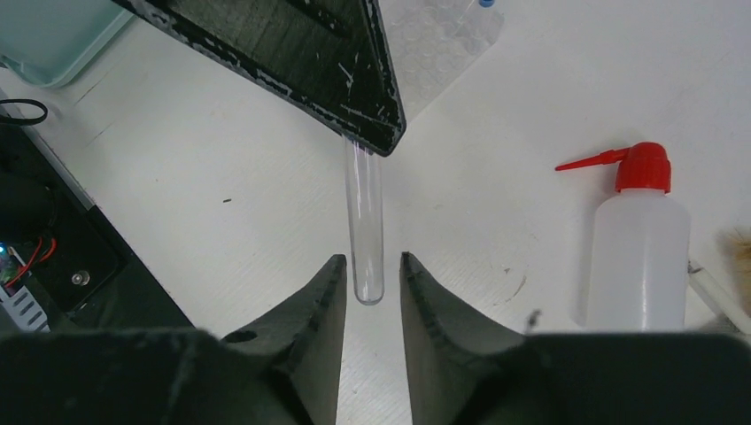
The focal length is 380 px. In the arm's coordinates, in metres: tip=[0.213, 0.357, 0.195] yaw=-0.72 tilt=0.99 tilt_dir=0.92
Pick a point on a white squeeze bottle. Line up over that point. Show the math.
White squeeze bottle: pixel (642, 221)
Where the gripper would land: (397, 259)
Error right in the image ≈ 0.175 m
Error up in the image ≈ 0.026 m
Image right, in the arm's axes = (cos(yaw), sin(yaw)) = (cos(-0.72), sin(-0.72)) = (0.752, -0.659)
Image up, in the arm's axes = (-sin(yaw), cos(yaw)) = (0.659, 0.752)
Move = error right * image right + error up * image up = 0.175 * (0.752, -0.659) + 0.026 * (0.659, 0.752) = (0.149, -0.096) m
Goal = tip + move = (0.213, 0.357) + (0.149, -0.096) = (0.362, 0.261) m
Length of the move = sqrt(0.149^2 + (-0.096)^2) = 0.177 m
Lined up to begin with (within 0.02 m)? 0.177 >= 0.02, so no
